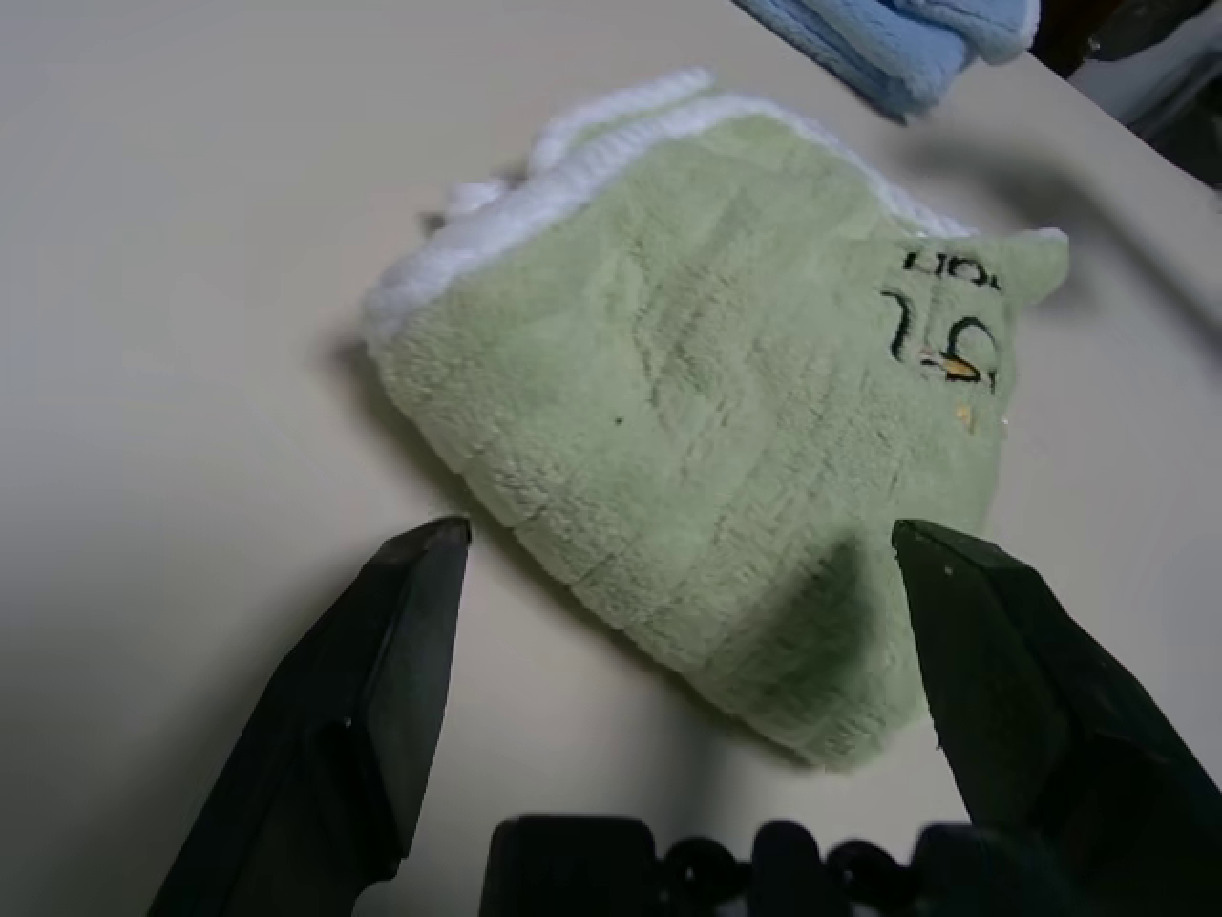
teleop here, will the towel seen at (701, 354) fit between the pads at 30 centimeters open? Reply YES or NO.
YES
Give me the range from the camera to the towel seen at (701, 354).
14.8 centimeters
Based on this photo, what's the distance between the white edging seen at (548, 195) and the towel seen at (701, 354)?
4.7 centimeters
